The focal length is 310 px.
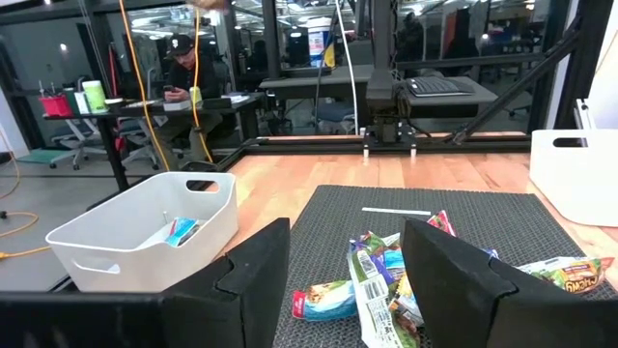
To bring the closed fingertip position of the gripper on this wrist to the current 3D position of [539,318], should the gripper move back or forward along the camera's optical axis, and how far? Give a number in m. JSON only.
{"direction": "back", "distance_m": 0.063}

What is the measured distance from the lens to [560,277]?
307 millimetres

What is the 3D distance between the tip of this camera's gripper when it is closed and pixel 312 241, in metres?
0.330

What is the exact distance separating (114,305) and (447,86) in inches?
50.20

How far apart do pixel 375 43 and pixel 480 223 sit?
427 mm

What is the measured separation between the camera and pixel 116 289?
316mm

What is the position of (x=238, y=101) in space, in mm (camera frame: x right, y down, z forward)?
(-520, -544, 2231)

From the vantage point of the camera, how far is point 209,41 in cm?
297.2

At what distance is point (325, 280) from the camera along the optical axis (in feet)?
1.160

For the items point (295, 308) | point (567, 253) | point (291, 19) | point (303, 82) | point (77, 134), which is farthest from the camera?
point (77, 134)

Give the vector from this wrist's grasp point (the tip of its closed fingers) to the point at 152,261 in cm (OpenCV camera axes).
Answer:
(-16.8, 6.4, 19.8)

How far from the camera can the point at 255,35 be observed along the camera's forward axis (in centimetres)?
315.0

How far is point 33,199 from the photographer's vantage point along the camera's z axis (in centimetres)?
294.3

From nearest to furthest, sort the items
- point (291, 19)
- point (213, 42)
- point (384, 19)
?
point (384, 19)
point (291, 19)
point (213, 42)

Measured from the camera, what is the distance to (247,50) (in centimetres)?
321.9

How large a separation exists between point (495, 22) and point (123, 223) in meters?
3.215

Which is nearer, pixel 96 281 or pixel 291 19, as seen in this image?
pixel 96 281

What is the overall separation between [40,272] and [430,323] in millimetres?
2569

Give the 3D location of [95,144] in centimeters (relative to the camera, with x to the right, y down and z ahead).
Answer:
(-253.9, -38.3, 362.8)

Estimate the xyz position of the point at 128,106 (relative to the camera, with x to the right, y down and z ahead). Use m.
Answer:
(-1.278, -0.492, 2.168)

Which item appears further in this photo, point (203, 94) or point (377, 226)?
point (203, 94)

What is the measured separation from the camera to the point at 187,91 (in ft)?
7.660

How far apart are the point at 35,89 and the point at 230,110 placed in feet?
10.430

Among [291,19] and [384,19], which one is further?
[291,19]

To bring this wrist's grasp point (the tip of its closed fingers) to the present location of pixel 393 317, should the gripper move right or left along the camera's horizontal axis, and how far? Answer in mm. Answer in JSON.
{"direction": "right", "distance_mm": 59}

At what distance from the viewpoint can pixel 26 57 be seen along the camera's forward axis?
351.6 cm

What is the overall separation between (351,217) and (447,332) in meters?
0.412
